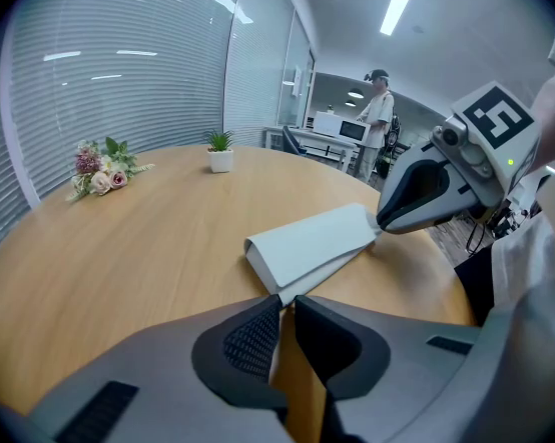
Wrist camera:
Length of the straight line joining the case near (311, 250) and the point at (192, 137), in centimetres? 98.5
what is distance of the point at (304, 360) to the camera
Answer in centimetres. 7.8
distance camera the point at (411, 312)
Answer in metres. 0.105
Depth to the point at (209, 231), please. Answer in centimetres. 16.9
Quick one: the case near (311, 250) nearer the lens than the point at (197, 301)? Nope.
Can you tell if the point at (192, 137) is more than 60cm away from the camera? Yep.
